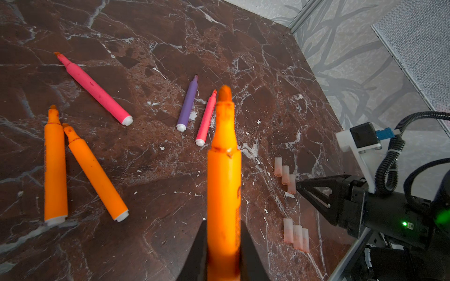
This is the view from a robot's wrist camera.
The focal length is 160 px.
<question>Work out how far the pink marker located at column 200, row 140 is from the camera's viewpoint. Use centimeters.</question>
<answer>25.4 centimeters.</answer>
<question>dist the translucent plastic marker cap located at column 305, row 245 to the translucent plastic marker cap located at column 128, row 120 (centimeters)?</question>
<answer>34.5 centimeters.</answer>
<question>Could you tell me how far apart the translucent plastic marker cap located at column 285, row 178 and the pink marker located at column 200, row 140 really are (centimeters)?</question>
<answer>18.9 centimeters.</answer>
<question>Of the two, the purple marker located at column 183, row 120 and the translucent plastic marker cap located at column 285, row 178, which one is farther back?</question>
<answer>The translucent plastic marker cap.</answer>
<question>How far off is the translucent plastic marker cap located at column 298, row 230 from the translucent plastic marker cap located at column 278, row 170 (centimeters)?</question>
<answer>10.4 centimeters.</answer>
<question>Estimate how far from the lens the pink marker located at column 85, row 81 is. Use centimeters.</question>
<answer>20.4 centimeters.</answer>
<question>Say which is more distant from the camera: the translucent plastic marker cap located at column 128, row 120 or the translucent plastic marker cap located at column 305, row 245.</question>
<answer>The translucent plastic marker cap located at column 305, row 245.</answer>
